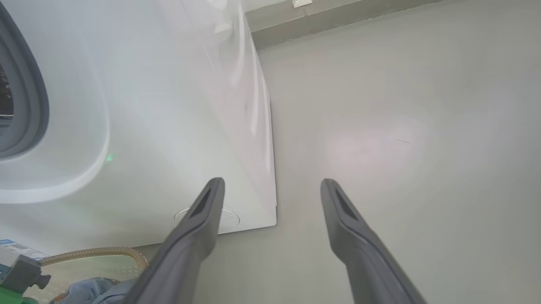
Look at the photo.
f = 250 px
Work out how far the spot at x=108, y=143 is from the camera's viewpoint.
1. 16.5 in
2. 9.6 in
2. 9.6 in
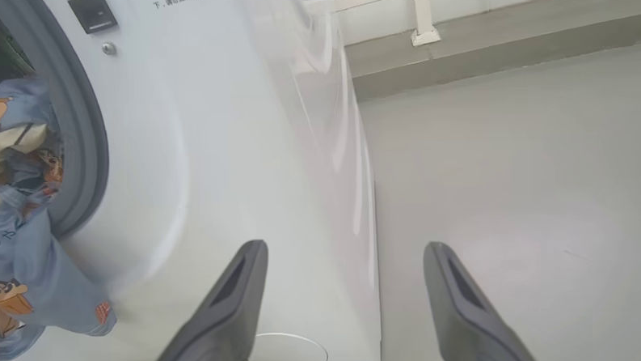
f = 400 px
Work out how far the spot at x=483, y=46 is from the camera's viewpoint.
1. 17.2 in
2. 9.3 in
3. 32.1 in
3. 32.1 in
